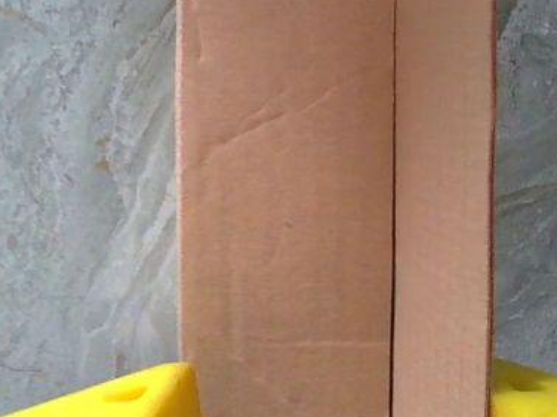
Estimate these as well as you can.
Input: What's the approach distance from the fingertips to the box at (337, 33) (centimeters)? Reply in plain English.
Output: Along the tool axis, the box at (337, 33) sits beyond the tool tip by 4.0 cm.
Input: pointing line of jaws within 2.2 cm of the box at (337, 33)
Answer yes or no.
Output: no
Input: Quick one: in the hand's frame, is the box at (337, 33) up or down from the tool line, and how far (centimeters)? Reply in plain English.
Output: The up/down move of the end effector in its own frame that lines it up with the box at (337, 33) is 4.8 cm up.
